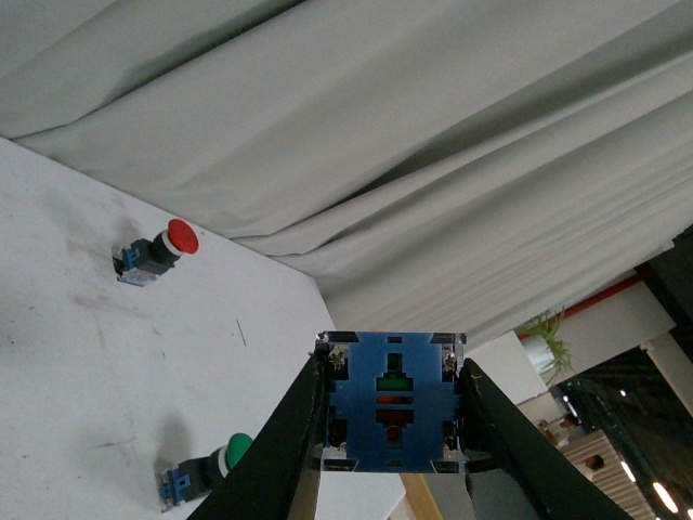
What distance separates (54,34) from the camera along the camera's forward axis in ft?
0.926

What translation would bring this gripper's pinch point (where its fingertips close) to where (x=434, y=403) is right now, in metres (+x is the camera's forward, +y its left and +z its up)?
(-0.012, -0.009, -0.007)

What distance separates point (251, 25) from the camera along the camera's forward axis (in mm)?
343

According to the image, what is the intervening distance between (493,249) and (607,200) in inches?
12.58

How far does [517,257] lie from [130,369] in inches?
39.61

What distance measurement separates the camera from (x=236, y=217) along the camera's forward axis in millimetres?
617

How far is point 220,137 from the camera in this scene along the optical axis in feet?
1.451

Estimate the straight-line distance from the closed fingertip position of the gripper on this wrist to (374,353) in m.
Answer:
0.010

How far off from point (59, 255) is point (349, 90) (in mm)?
322

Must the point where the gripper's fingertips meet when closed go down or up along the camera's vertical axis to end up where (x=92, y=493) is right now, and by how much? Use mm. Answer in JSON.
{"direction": "down", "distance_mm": 132}

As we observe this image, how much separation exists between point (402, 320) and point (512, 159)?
64.7 cm

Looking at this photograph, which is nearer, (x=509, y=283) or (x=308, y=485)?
(x=308, y=485)

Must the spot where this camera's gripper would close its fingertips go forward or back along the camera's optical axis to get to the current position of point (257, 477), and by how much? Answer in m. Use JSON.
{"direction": "back", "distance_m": 0.038}

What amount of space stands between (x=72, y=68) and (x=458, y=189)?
599mm

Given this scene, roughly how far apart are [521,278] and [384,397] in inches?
53.10

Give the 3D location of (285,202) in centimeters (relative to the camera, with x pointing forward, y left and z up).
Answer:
(62.3, 8.8, 9.2)

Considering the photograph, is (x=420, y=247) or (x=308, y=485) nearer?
(x=308, y=485)

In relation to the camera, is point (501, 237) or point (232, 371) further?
point (501, 237)

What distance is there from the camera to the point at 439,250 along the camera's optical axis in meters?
0.974

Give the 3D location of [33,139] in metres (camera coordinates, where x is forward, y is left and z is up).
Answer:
(0.379, 0.278, 0.113)

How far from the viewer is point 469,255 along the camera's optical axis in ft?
3.235

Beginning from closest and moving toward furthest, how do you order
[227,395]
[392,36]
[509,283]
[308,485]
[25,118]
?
[308,485] < [25,118] < [392,36] < [227,395] < [509,283]

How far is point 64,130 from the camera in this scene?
1.238 feet

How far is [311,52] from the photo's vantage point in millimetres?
384

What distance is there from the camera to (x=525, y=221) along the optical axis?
92.5 cm

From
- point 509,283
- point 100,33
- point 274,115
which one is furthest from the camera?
point 509,283

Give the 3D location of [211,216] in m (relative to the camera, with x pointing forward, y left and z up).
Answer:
(0.595, 0.186, 0.069)
